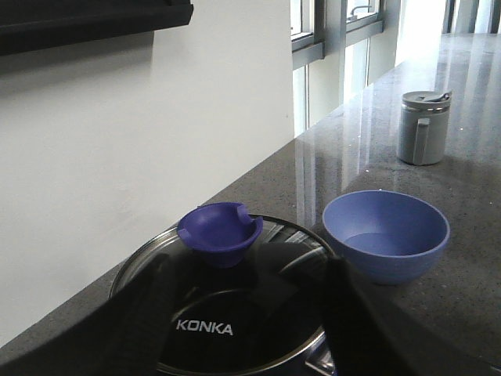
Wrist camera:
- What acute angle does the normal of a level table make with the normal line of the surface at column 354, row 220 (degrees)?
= 69
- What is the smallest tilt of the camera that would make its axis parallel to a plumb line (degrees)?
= 61
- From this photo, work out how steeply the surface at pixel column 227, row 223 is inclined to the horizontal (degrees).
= 34
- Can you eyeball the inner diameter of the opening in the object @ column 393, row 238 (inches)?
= 5.5
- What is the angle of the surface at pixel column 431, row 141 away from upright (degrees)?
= 3
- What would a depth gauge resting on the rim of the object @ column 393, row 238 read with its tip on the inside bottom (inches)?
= 2.4
